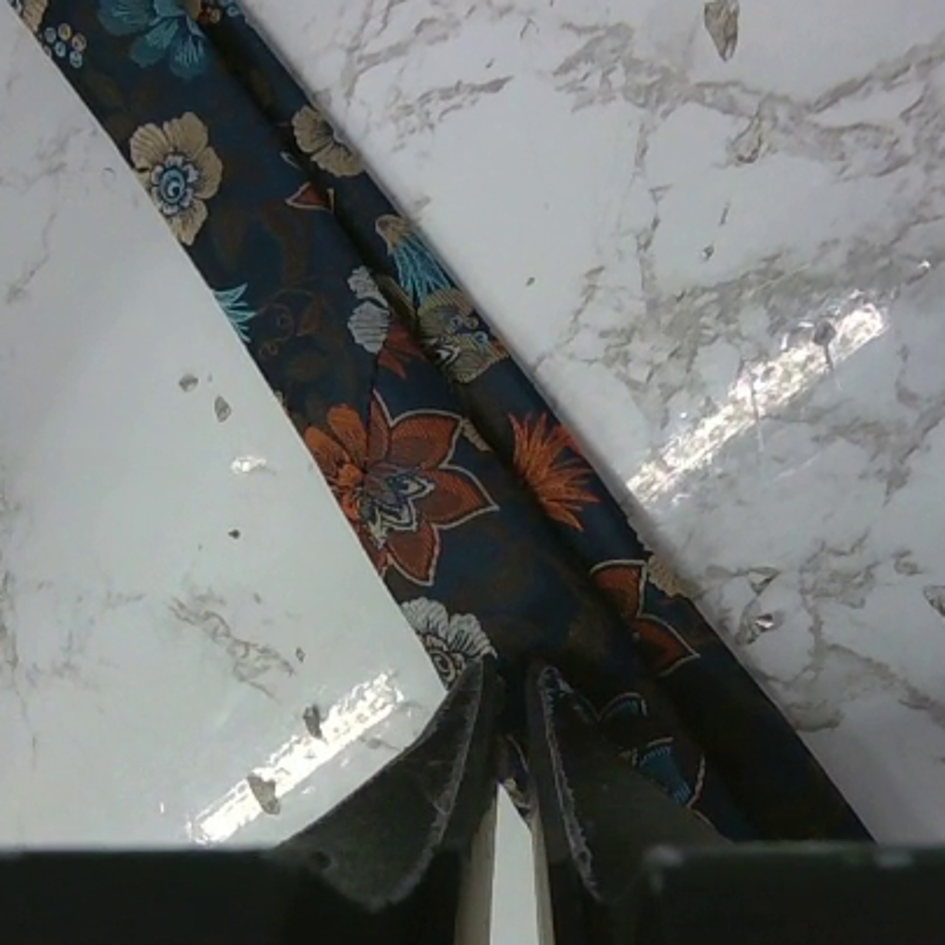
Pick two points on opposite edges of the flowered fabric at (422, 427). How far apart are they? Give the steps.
Actual size: about 3.9 cm
Edges: (333, 494), (512, 360)
Apparent size = sqrt((512 - 333)^2 + (494 - 360)^2) = 224 px
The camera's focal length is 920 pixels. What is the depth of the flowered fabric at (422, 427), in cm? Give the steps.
Distance = focal length * actual size / apparent size = 920 * 3.9 / 224 = 16.0 cm
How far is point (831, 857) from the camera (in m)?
0.036
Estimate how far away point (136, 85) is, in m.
0.178
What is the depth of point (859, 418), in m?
0.132
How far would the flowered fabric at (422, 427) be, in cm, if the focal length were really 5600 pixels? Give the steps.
Distance = focal length * actual size / apparent size = 5600 * 3.9 / 224 = 97.5 cm
